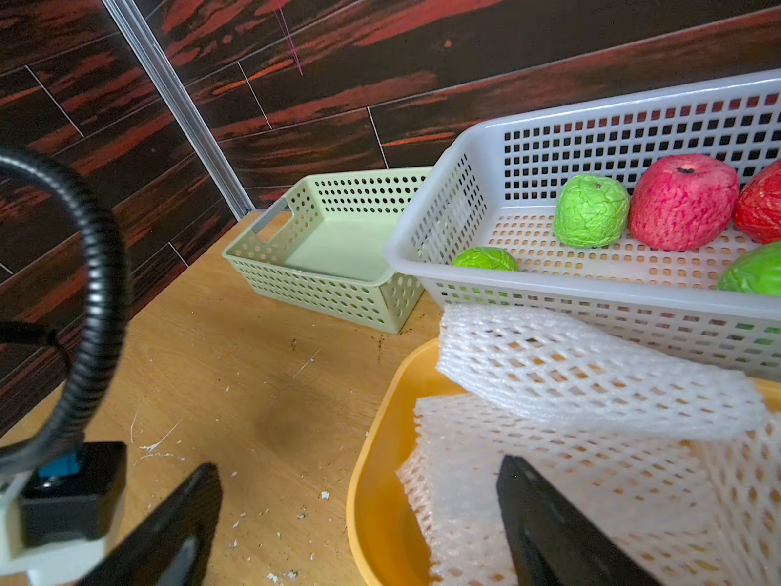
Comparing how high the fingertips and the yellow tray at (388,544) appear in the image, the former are higher.
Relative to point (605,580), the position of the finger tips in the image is higher.
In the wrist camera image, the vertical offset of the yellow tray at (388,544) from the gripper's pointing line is 13.5 cm down.
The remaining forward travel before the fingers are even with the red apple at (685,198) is 21.3 cm.
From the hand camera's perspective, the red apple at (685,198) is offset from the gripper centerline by 3.0 cm up.
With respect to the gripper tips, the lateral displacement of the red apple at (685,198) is 27.2 cm to the right.
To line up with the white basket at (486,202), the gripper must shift right.
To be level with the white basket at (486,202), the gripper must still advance 37.6 cm.
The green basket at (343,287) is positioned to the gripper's left.
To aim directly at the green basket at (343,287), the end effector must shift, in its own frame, down.
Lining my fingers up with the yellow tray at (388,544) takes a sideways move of 2.1 cm to the right.
